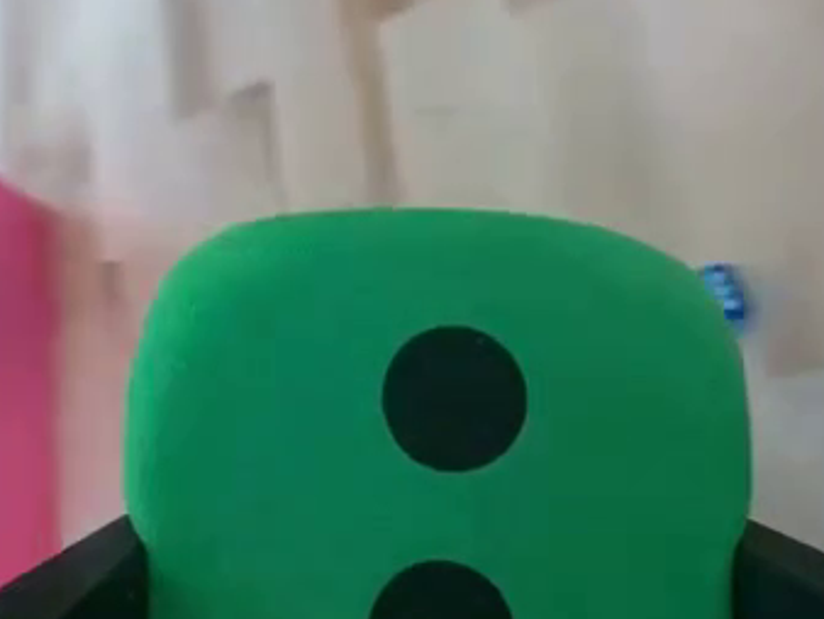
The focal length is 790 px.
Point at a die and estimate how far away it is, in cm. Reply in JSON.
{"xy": [440, 515], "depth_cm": 9.0}
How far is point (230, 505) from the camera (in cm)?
9.1
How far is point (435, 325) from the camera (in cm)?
9.2
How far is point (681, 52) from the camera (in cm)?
21.2
